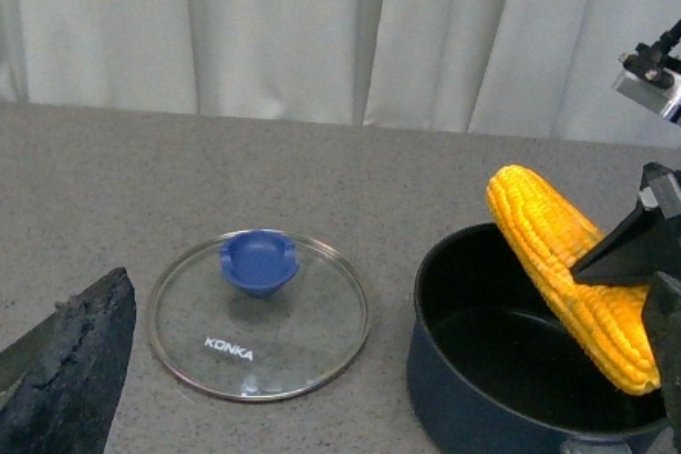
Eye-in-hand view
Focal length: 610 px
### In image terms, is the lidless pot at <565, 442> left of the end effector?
No

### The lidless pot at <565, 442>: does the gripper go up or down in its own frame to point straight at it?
down

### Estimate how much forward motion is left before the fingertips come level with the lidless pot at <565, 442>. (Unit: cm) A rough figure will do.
12

